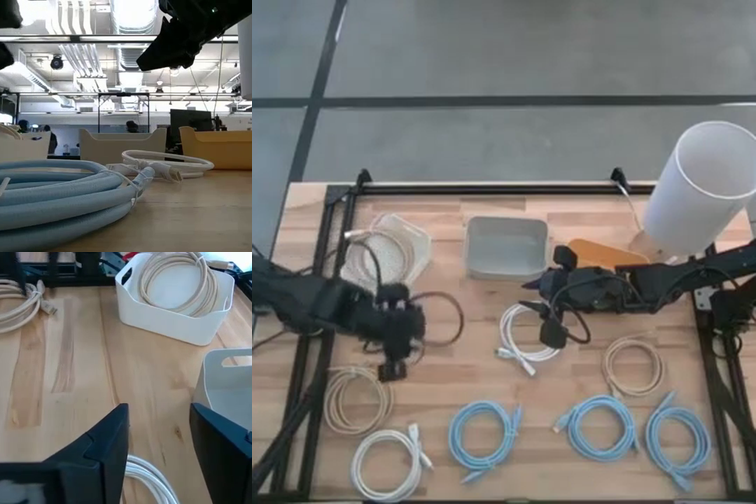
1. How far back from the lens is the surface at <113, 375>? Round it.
About 0.35 m
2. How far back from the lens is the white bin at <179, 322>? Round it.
About 0.38 m
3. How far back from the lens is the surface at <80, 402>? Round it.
About 0.32 m
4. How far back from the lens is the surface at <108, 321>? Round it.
About 0.44 m
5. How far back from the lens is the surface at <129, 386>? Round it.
About 0.34 m
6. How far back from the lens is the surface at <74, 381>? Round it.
About 0.34 m
